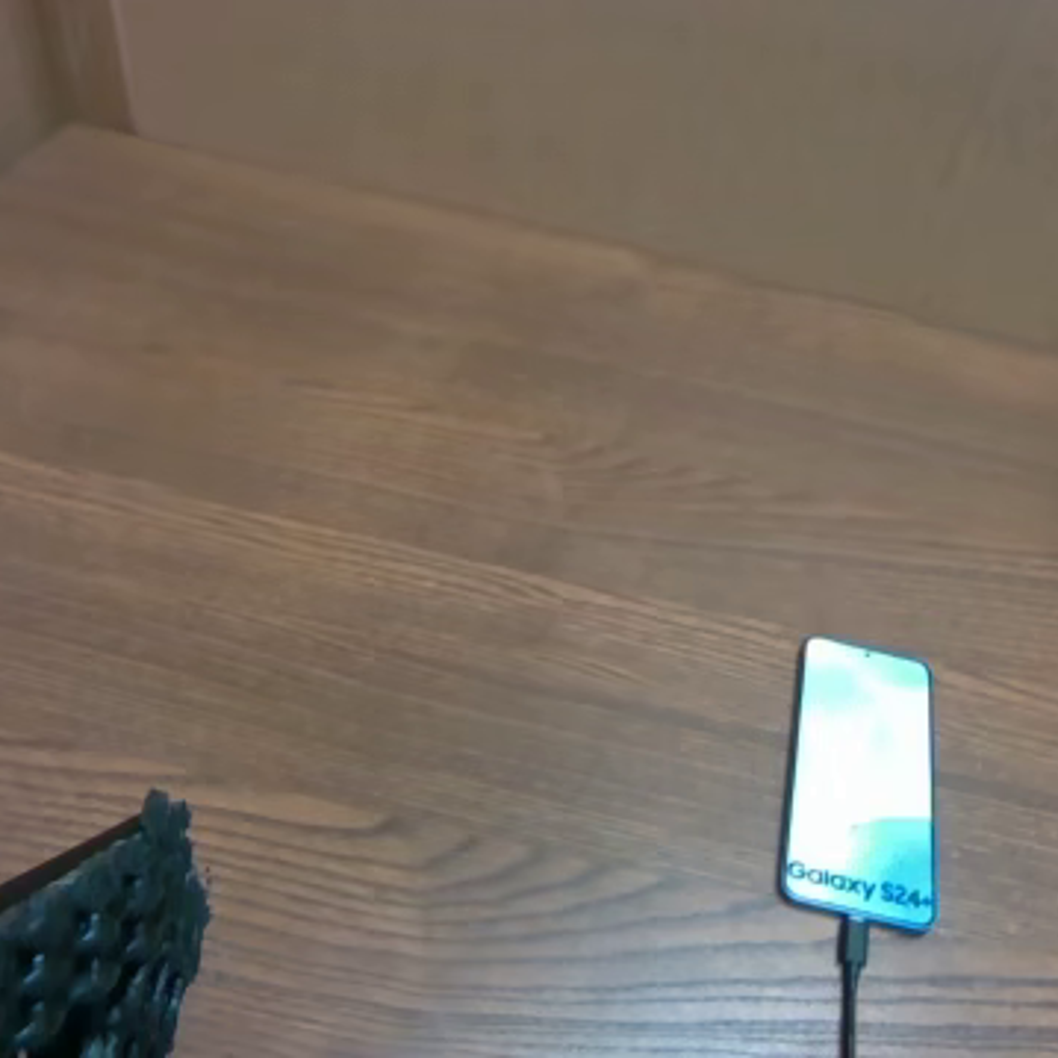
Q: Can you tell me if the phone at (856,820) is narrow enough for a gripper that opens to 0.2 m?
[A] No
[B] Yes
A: B
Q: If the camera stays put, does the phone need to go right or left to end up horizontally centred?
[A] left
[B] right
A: A
